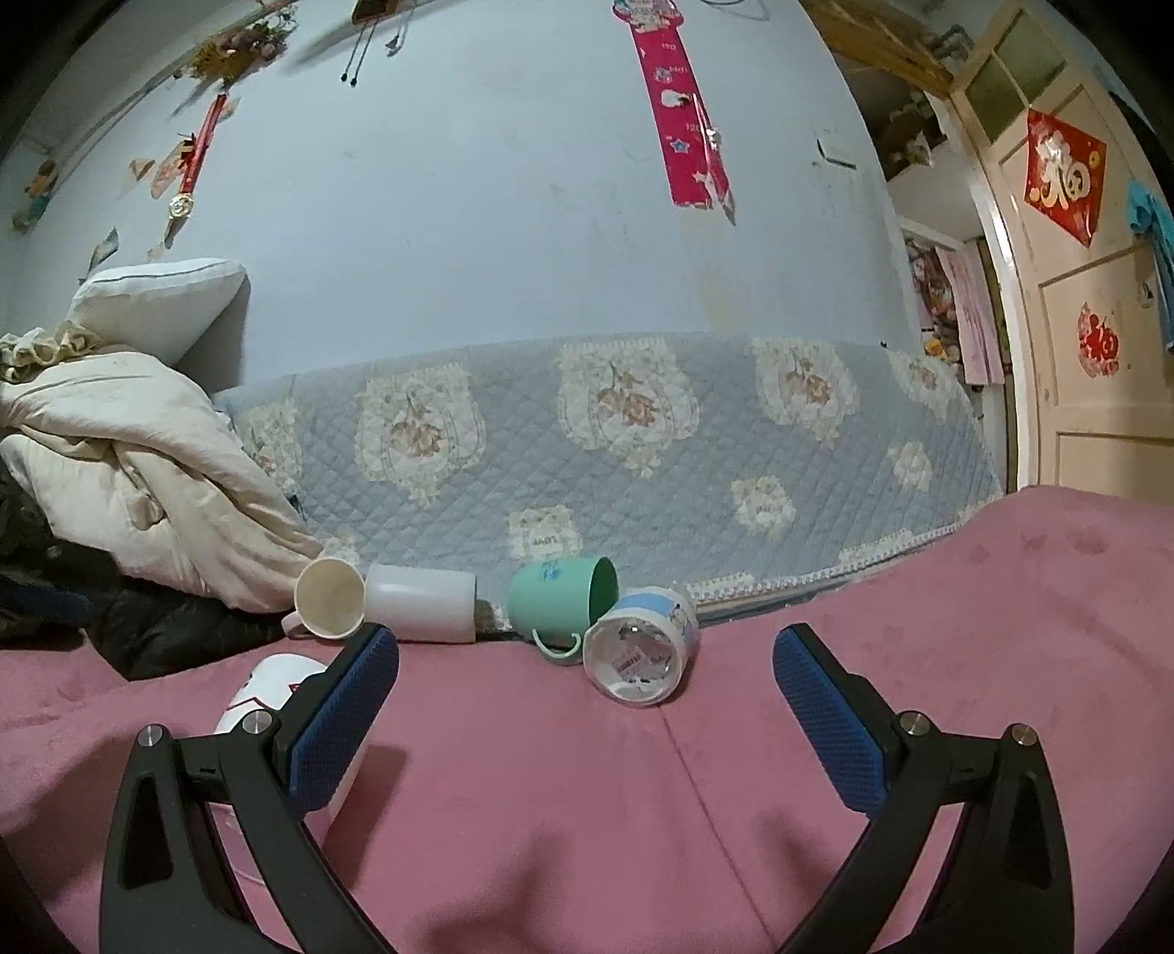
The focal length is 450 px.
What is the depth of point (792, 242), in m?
0.689
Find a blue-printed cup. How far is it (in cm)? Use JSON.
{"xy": [637, 652], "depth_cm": 33.0}
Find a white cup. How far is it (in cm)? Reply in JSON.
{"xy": [421, 602], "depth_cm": 40.0}
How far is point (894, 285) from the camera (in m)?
0.706
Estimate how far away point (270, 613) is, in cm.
37.9
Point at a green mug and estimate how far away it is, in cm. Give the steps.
Location: (562, 597)
Opposite edges: (531, 639), (585, 557)
Span in pixels = √((585 − 531)² + (639 − 557)²) = 98 px
True span ≈ 9.2 cm
Depth = focal length × true span ÷ span in pixels = 450 × 9.2 ÷ 98 = 42.2 cm
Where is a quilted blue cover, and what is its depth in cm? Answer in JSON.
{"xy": [624, 440], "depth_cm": 58.6}
